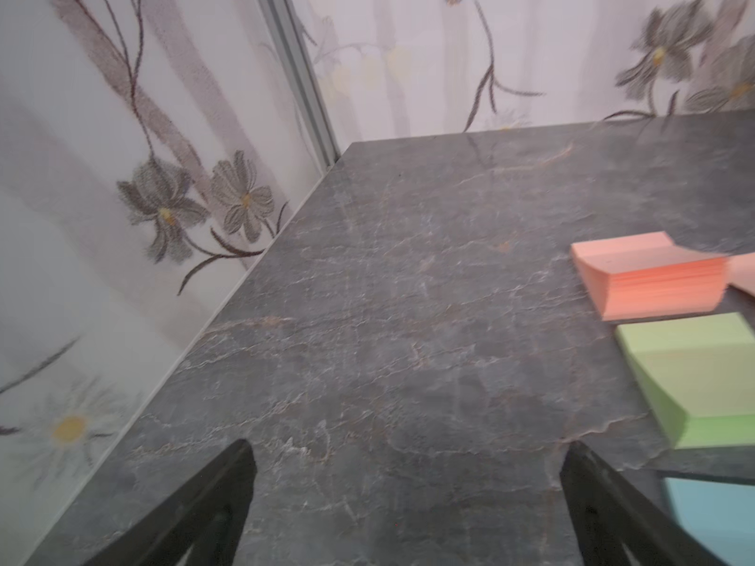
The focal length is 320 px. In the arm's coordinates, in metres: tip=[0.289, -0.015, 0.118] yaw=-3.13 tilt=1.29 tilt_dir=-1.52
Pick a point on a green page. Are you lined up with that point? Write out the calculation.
Green page: pixel (725, 394)
Going straight down, the gripper lands at: (437, 537)
Offset right in the picture ≈ 0.170 m
Offset up in the picture ≈ 0.053 m
Picture right, in the arm's axes = (cos(yaw), sin(yaw)) = (cos(-3.13), sin(-3.13)) = (-1.000, -0.012)
Picture up, in the arm's axes = (-sin(yaw), cos(yaw)) = (0.012, -1.000)
Move = offset right × picture right + offset up × picture up = 0.170 × (-1.000, -0.012) + 0.053 × (0.012, -1.000) = (-0.169, -0.055) m
New position = tip + move = (0.289, -0.015) + (-0.169, -0.055) = (0.120, -0.070) m
Distance to move = √((-0.169)² + (-0.055)²) = 0.178 m
Lined up (within 0.02 m)? 0.178 ≥ 0.02, so no
